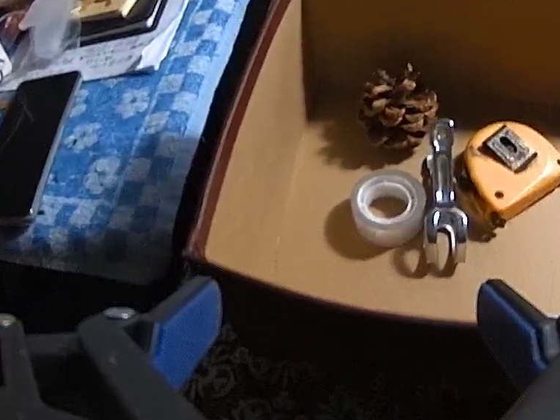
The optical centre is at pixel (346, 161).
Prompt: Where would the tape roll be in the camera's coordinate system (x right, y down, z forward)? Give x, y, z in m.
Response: (0.015, 0.041, 0.293)

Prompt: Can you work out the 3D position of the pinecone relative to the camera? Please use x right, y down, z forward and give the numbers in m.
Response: (0.024, -0.024, 0.317)

